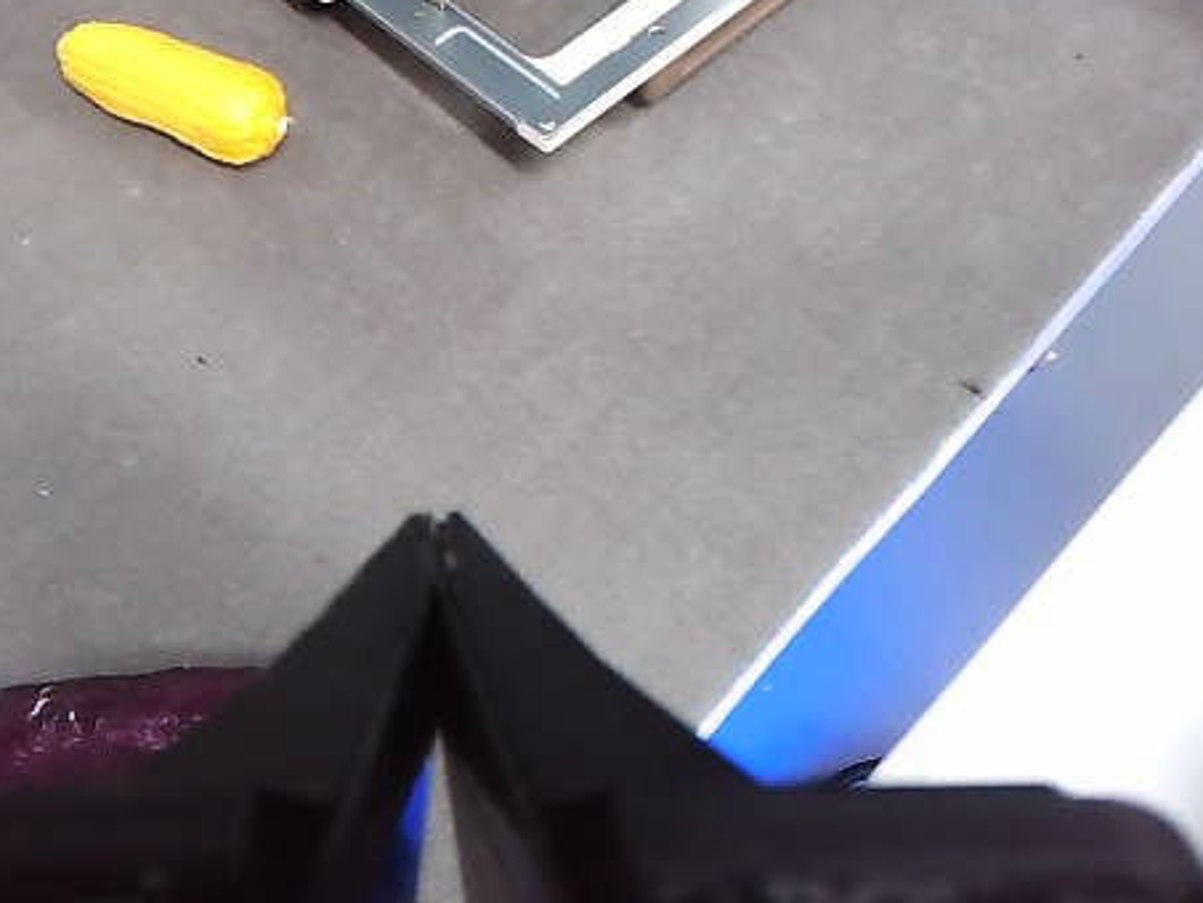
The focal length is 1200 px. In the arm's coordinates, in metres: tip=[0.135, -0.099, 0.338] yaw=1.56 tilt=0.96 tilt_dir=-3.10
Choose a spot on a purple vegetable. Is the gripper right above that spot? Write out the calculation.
Purple vegetable: at (73, 731)
Where the gripper would land: below the image
Gap right in the image ≈ -0.145 m
Gap up in the image ≈ 0.070 m
Image right, in the arm's axes = (cos(yaw), sin(yaw)) = (cos(1.56), sin(1.56)) = (0.011, 1.000)
Image up, in the arm's axes = (-sin(yaw), cos(yaw)) = (-1.000, 0.011)
Move = gap right × image right + gap up × image up = -0.145 × (0.011, 1.000) + 0.070 × (-1.000, 0.011) = (-0.072, -0.144) m
Goal = tip + move = (0.135, -0.099) + (-0.072, -0.144) = (0.063, -0.243) m
Length of the move = √((-0.072)² + (-0.144)²) = 0.161 m
Lined up (within 0.02 m)? 0.161 ≥ 0.02, so no
